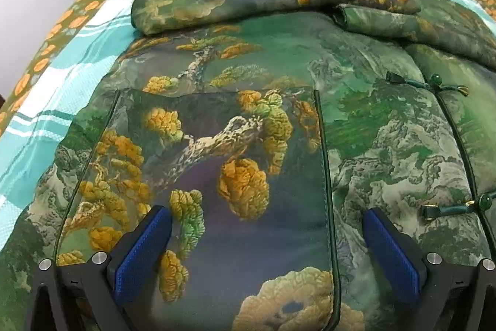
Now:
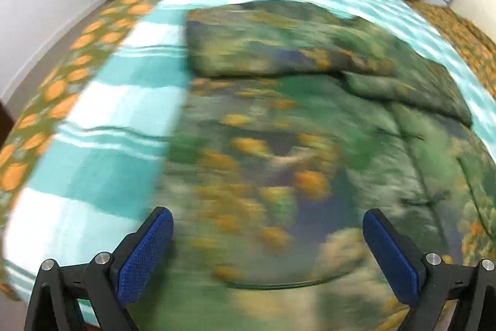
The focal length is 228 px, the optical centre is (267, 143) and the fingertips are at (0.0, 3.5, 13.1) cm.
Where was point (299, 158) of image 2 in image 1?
[231, 139]
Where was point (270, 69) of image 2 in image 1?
[225, 10]
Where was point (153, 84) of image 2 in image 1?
[96, 58]
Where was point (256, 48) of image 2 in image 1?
out of view
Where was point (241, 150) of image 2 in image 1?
[149, 128]
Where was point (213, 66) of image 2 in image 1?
[150, 21]
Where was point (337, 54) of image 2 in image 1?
out of view
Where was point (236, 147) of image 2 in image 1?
[144, 124]
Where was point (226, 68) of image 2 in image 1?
[165, 19]
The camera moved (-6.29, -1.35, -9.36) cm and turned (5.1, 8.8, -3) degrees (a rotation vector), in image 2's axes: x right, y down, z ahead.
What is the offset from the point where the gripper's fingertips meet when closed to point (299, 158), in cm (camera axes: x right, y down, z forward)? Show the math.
In image 1: (231, 139)
Lens distortion: small
Corrected for the turn = (231, 139) rotated by (-5.1, -8.8, 3) degrees = (194, 157)
Parallax in x = 194 - 299 = -105 px
Pixels from centre = 194 - 267 = -73 px
Depth = (focal length * move right - pixels from centre * move ahead) / parallax = (228 * (-6.29) - (-73) * (-9.36)) / (-105) = (-1434.12 - 683.28) / (-105) = -2117.4 / (-105) = 20.2 cm
Right of the camera = (x - centre x) * depth / focal length = (299 - 267) * 20.2 / 228 = 2.8 cm
Down from the camera = (y - centre y) * depth / focal length = (158 - 143) * 20.2 / 228 = 1.3 cm
From the fingertips = (right, down, depth) - fingertips = (2.8, 1.3, 20.2) - (0.0, 3.5, 13.1) = (2.8, -2.2, 7.1) cm
Would closing now pinch that exact spot? no
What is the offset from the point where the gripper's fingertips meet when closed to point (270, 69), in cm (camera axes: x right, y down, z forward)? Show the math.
In image 1: (225, 10)
Lens distortion: large, but it has little effect on this depth
Corrected for the turn = (225, 10) rotated by (-5.1, -8.8, 3) degrees = (197, 29)
Parallax in x = 197 - 270 = -73 px
Pixels from centre = 197 - 267 = -70 px
Depth = (focal length * move right - pixels from centre * move ahead) / parallax = (228 * (-6.29) - (-70) * (-9.36)) / (-73) = (-1434.12 - 655.2) / (-73) = -2089.32 / (-73) = 28.6 cm
Right of the camera ≈ 0.4 cm
Down from the camera ≈ -9.6 cm
From the fingertips = (right, down, depth) - fingertips = (0.4, -9.6, 28.6) - (0.0, 3.5, 13.1) = (0.4, -13.1, 15.5) cm
Would closing now pinch that exact spot? no
